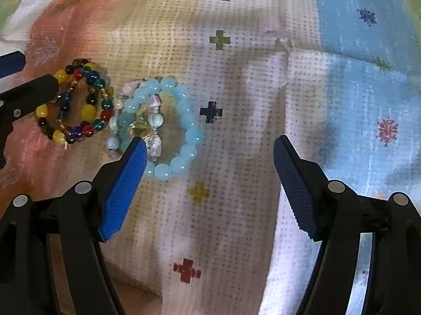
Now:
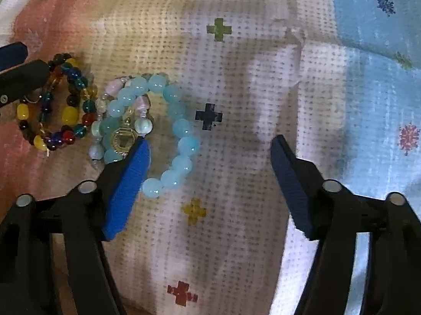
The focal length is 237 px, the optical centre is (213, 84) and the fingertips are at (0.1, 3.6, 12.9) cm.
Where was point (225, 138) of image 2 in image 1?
[225, 130]
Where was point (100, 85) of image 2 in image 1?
[116, 86]
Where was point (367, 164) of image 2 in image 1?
[348, 153]
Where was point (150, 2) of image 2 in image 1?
[161, 16]
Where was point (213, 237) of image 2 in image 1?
[215, 214]
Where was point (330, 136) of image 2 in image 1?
[313, 128]
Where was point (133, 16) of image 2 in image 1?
[146, 28]
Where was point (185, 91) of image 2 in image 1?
[191, 91]
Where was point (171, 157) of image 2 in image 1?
[178, 146]
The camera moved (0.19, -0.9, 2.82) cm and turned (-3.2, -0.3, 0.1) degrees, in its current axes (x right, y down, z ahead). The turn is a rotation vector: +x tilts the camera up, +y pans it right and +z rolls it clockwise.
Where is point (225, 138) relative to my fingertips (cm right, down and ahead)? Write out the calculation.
In image 1: (225, 130)
Lens distortion: small
Corrected for the turn = (225, 130) rotated by (3.2, 0.3, -0.1) degrees = (226, 116)
Parallax in y = 116 - 138 = -22 px
Pixels from centre = 116 - 84 = 32 px
Depth = (focal length * move down - pixels from centre * move ahead) / parallax = (237 * (-0.9) - 32 * 2.82) / (-22) = (-213.3 - 90.24) / (-22) = -303.54 / (-22) = 13.8 cm
Right of the camera ≈ 0.7 cm
Down from the camera ≈ 3.3 cm
From the fingertips = (right, down, depth) - fingertips = (0.7, 3.3, 13.8) - (0.1, 3.6, 12.9) = (0.6, -0.3, 0.9) cm
Would closing now pinch that exact spot? maybe
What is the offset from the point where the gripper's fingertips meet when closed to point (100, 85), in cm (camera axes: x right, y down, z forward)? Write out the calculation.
In image 1: (116, 86)
Lens distortion: too large to triangulate
Depth by eye ≈ 15.3 cm
Right of the camera ≈ -8.0 cm
Down from the camera ≈ 0.1 cm
From the fingertips = (right, down, depth) - fingertips = (-8.0, 0.1, 15.3) - (0.1, 3.6, 12.9) = (-8.1, -3.5, 2.4) cm
Would closing now pinch that exact spot? no
